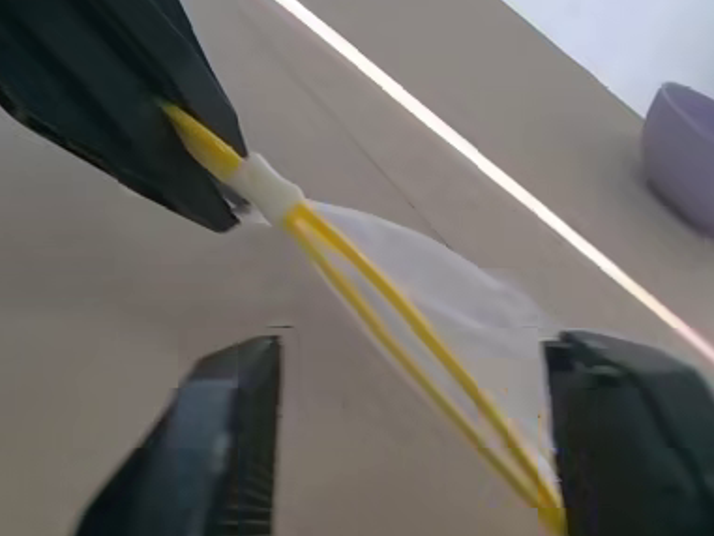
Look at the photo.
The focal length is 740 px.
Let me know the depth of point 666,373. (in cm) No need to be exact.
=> 8 cm or so.
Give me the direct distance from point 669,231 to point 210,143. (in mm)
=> About 400 mm, straight-line.
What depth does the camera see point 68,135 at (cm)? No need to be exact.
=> 13 cm from the camera.
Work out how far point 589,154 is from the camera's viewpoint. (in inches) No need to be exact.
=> Looks like 20 in.
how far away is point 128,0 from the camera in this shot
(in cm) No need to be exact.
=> Estimated at 13 cm.
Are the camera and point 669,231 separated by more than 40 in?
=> No
